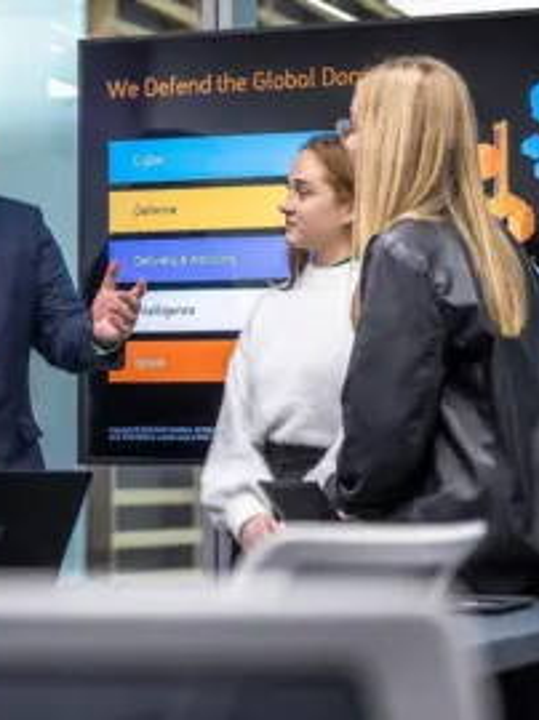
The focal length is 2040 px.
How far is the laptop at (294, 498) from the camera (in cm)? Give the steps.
Endpoints: (258, 485), (339, 518)
True size ≈ 13.0 cm
Apparent size = √((339 - 258)² + (518 - 485)²) = 87 px
Depth = focal length · true size / apparent size = 2040 · 13.0 / 87 = 304.8 cm
